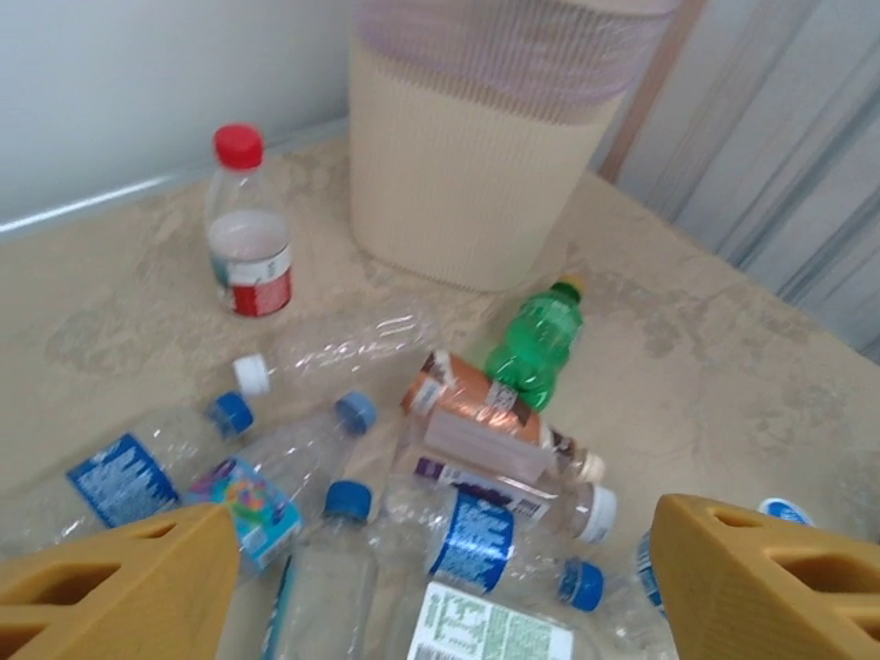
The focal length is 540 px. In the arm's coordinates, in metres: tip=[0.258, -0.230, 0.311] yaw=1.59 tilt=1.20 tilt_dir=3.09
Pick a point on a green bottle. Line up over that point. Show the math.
Green bottle: at (527, 363)
Going straight down, the gripper lands: below the image
Error right in the image ≈ 0.117 m
Error up in the image ≈ 0.236 m
Image right, in the arm's axes = (cos(yaw), sin(yaw)) = (cos(1.59), sin(1.59)) = (-0.019, 1.000)
Image up, in the arm's axes = (-sin(yaw), cos(yaw)) = (-1.000, -0.019)
Move = error right · image right + error up · image up = 0.117 · (-0.019, 1.000) + 0.236 · (-1.000, -0.019) = (-0.238, 0.113) m
New position = tip + move = (0.258, -0.230) + (-0.238, 0.113) = (0.020, -0.117) m
Length of the move = √((-0.238)² + 0.113²) = 0.263 m
Lined up before moving (within 0.02 m)? 0.263 ≥ 0.02, so no
